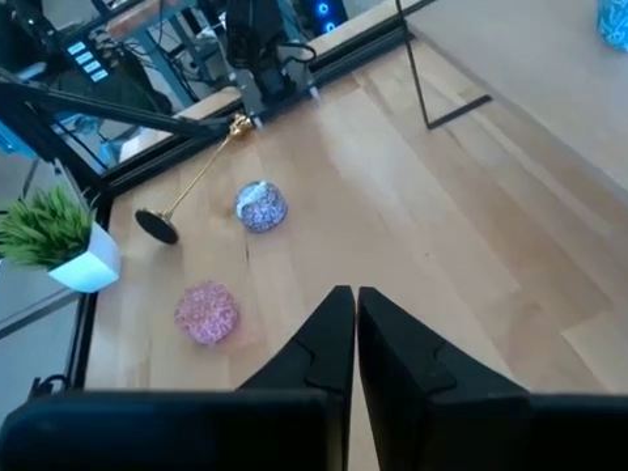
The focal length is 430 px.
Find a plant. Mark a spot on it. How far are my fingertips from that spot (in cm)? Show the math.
Where the fingertips would meet: at (360, 305), depth: about 10.9 cm
Plant: at (42, 230), depth: about 51.2 cm
Ahead = object depth - fingertip depth = 51.2 - 10.9 = 40.3 cm
Right of the fingertips: about -34.5 cm
Down from the fingertips: about -2.1 cm
Total distance = sqrt(ahead^2 + right^2 + down^2) = sqrt(40.3^2 + (-34.5)^2 + (-2.1)^2) = 53.1 cm
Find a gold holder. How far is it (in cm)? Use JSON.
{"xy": [153, 220], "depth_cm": 56.2}
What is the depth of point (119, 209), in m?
0.71
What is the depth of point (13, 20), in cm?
167.4
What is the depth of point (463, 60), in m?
0.35
